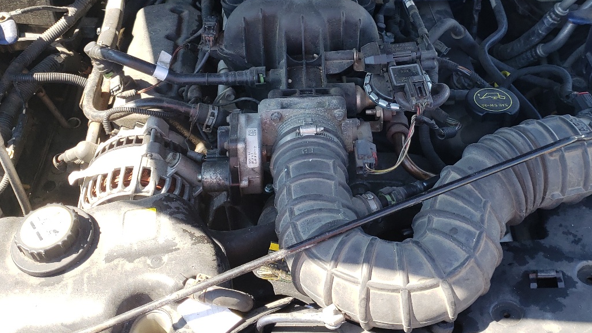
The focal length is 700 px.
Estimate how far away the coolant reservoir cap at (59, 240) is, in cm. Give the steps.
Edge pixels: (11, 240), (96, 240)
True size ≈ 9.3 cm
Apparent size = 96 − 11 = 85 px
Depth = focal length × true size ÷ apparent size = 700 × 9.3 ÷ 85 = 76.6 cm
